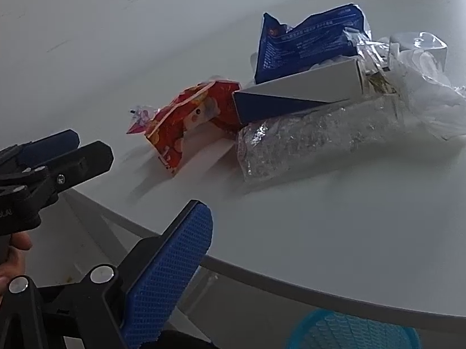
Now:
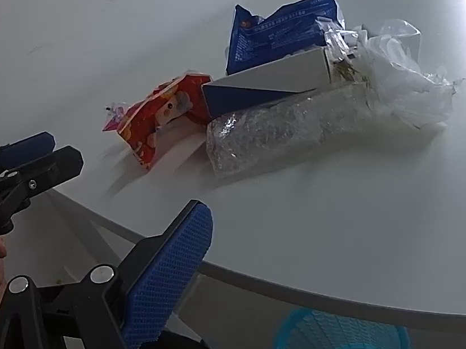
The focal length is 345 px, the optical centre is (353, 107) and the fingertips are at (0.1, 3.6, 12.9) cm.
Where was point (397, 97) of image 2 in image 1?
[427, 109]
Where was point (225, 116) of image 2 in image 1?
[256, 124]
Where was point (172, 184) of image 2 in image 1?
[198, 188]
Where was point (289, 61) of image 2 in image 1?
[321, 72]
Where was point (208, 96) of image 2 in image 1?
[239, 103]
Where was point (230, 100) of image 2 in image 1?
[261, 108]
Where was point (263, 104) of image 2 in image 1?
[295, 113]
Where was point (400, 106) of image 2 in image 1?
[429, 118]
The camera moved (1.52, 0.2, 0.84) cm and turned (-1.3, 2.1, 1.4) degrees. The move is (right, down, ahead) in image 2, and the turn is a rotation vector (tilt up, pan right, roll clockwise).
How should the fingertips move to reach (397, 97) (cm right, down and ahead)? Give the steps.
Same point in image 1: (427, 109)
Lens distortion: small
With the camera's turn undone = (427, 109) rotated by (1.3, -2.1, -1.4) degrees = (414, 100)
Disparity in x = 414 - 397 = 17 px
Pixels from centre = 414 - 353 = 61 px
Depth = (focal length * move right - pixels from centre * move ahead) / disparity = (345 * 1.52 - 61 * 0.84) / 17 = (524.4 - 51.24) / 17 = 473.16 / 17 = 27.8 cm
Right of the camera = (x - centre x) * depth / focal length = (397 - 353) * 27.8 / 345 = 3.5 cm
Down from the camera = (y - centre y) * depth / focal length = (97 - 107) * 27.8 / 345 = -0.8 cm
Offset = (right, down, depth) - fingertips = (3.5, -0.8, 27.8) - (0.1, 3.6, 12.9) = (3.4, -4.4, 14.9) cm
Is that point where the fingertips would close? no
